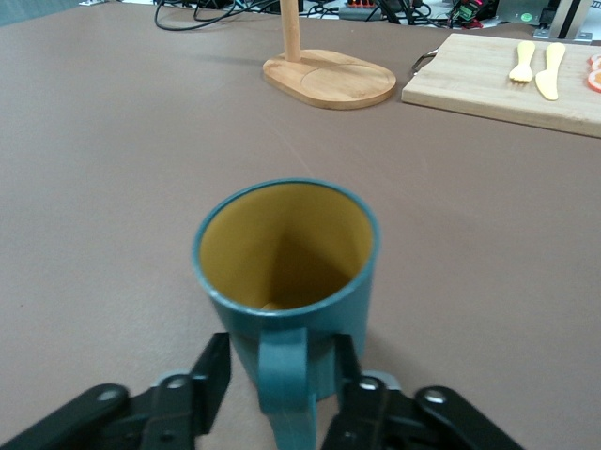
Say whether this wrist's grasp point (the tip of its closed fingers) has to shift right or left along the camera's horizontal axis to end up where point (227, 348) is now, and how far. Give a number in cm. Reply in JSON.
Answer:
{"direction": "left", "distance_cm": 2.3}

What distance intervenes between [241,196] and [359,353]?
0.357 feet

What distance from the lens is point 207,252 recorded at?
16.5 centimetres

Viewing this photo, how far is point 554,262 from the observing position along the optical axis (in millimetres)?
260

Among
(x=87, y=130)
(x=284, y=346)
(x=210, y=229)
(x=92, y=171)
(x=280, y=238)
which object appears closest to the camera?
(x=284, y=346)

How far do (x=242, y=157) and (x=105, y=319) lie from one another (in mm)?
208

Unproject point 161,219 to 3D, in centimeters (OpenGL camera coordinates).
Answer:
(-12.7, 0.8, -32.3)

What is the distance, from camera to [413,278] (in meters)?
0.26

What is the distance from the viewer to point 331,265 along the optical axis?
0.729 feet

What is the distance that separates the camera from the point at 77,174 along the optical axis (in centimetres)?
38.6

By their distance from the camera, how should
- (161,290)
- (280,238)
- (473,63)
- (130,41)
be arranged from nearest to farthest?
(280,238), (161,290), (473,63), (130,41)

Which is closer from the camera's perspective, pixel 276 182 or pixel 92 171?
pixel 276 182

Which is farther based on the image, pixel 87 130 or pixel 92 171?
pixel 87 130

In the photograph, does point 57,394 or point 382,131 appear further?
point 382,131

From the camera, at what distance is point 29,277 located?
283mm

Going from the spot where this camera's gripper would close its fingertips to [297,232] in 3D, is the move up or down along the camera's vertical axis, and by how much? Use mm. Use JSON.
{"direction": "up", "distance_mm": 60}

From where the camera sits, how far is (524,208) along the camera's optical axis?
0.30 m

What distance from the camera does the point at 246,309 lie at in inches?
5.04

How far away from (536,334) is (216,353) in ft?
0.64

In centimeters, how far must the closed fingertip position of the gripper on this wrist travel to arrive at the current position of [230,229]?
7.0

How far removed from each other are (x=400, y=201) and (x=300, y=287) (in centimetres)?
13.2

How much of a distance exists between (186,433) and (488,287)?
0.739 feet

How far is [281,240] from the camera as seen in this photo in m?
0.21

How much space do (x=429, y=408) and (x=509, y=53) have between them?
1.849 ft

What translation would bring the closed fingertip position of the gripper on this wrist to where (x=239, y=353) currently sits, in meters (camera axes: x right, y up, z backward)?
(-0.019, 0.005, -0.003)

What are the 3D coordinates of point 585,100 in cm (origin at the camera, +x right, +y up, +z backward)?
(30.8, 14.1, -39.5)

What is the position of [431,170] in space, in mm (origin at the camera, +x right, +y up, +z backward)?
(123, 57, -350)
